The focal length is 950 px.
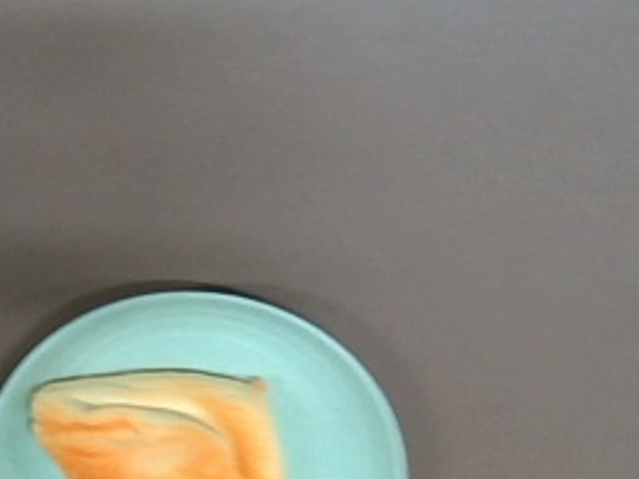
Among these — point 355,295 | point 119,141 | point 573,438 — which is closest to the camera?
point 119,141

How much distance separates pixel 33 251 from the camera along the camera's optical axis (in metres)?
0.424

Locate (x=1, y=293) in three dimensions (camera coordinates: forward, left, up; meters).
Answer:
(0.427, 0.148, -0.025)

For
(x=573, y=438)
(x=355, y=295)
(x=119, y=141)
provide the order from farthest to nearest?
(x=573, y=438), (x=355, y=295), (x=119, y=141)

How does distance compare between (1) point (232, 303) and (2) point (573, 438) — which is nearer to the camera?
(1) point (232, 303)

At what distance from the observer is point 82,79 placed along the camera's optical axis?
1.331 feet

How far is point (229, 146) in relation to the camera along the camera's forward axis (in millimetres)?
420

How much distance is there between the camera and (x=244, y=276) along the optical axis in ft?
1.434

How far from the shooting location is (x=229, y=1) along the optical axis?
0.404m

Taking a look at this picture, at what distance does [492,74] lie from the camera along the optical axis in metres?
0.424

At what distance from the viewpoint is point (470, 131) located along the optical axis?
430 mm

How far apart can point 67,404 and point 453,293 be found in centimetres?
18.5

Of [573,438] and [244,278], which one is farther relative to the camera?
[573,438]

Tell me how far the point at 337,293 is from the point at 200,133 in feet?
0.320

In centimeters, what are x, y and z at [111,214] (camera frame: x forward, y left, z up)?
(42.3, 9.4, 1.1)

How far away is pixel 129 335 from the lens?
0.432 metres

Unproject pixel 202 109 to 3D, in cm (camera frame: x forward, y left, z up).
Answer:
(41.5, 5.2, 5.7)

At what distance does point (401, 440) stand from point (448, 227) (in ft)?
0.350

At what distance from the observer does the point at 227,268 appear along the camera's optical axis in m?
0.436

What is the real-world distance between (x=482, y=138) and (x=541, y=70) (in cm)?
3.8

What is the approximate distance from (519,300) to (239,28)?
0.591 ft

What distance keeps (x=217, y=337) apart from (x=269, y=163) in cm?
8.4
